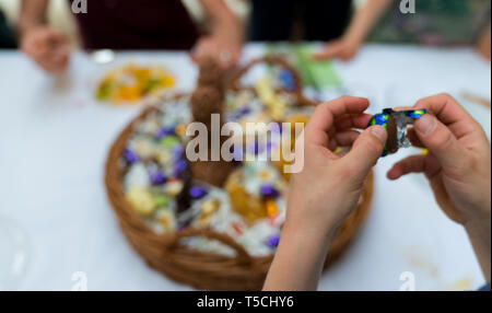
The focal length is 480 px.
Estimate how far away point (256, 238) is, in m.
0.859
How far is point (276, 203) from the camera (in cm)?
90.2
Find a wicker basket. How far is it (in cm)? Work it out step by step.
Position in the image: (197, 259)
Edge pixels: (116, 213), (337, 257)
Apparent size = √((337 - 116)² + (257 - 213)²) = 225 px
Real size ≈ 38.0 cm
Depth = focal length × real size / apparent size = 480 × 38.0 / 225 = 81.1 cm
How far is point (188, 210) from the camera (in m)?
0.911
